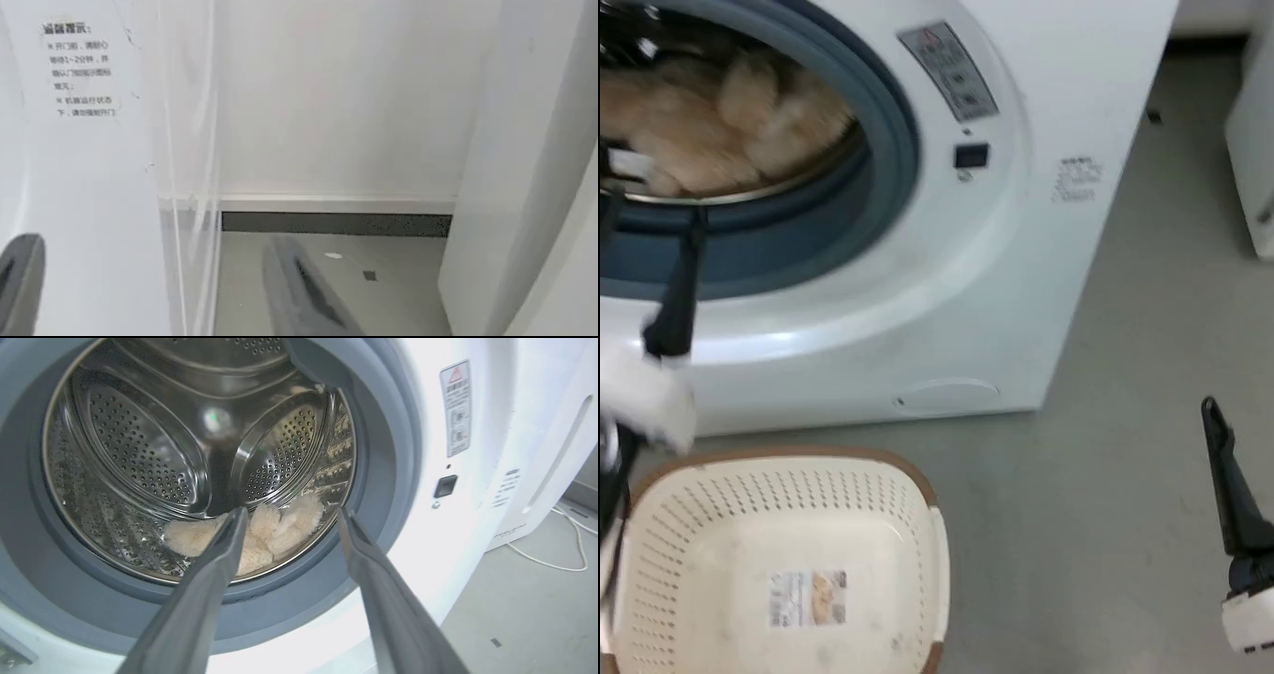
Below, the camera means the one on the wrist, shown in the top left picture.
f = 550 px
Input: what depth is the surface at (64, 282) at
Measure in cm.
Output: about 31.4 cm
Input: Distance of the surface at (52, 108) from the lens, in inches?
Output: about 10.1 in
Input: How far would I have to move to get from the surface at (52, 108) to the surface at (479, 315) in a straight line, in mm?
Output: about 549 mm
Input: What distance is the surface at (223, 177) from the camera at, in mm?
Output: about 891 mm
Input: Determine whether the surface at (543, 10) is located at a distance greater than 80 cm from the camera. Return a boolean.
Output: false
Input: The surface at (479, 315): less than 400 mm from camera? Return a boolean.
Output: false
